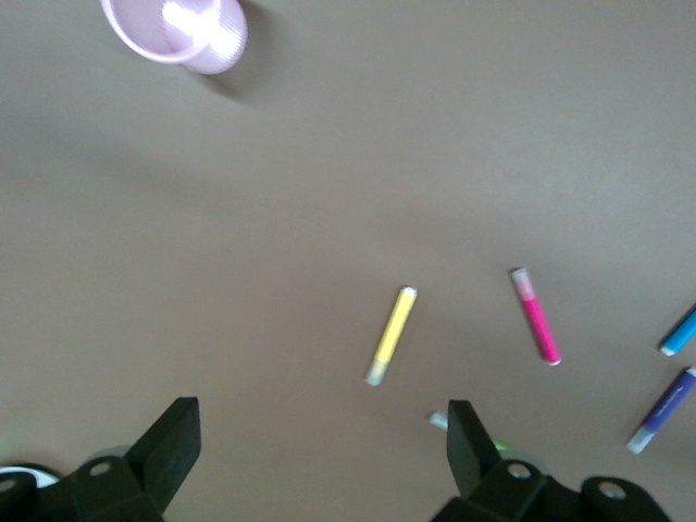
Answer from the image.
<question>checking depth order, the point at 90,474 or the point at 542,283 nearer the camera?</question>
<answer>point at 90,474</answer>
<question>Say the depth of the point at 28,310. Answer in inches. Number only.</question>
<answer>19.6</answer>
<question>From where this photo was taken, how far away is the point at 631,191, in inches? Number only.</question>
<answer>17.8</answer>
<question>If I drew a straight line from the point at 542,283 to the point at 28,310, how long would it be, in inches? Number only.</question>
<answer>23.8</answer>
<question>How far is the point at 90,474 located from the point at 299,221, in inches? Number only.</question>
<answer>14.7</answer>
